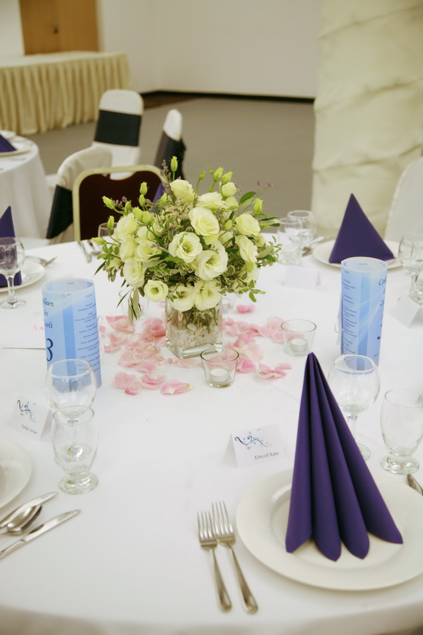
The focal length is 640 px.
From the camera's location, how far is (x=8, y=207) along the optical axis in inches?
79.4

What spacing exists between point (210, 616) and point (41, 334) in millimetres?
1013

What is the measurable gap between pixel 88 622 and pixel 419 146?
148 inches

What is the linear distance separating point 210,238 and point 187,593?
72cm

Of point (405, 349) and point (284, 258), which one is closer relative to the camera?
point (405, 349)

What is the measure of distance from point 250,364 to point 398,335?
0.43 metres

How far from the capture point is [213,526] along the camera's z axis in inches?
40.0

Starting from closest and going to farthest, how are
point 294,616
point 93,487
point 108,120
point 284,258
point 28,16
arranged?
point 294,616 → point 93,487 → point 284,258 → point 108,120 → point 28,16

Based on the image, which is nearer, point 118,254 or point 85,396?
point 85,396

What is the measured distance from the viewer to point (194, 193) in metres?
1.44

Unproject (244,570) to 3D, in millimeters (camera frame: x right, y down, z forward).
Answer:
(49, 367, 937)

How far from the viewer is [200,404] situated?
138cm

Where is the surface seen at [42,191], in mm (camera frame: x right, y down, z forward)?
(-1083, -807, 4129)

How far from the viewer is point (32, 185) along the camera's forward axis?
3988 millimetres

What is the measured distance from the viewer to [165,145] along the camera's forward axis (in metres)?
3.89

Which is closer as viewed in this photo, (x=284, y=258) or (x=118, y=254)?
(x=118, y=254)

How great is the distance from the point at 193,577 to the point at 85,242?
1.62 metres

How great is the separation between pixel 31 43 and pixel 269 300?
36.0 ft

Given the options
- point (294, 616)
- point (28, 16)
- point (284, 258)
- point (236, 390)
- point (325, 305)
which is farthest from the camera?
point (28, 16)

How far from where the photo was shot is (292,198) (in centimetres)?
636

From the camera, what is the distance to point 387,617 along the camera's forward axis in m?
0.87

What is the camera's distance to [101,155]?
3484 millimetres

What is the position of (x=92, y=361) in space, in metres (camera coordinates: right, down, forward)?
(-0.26, 0.09, 1.39)
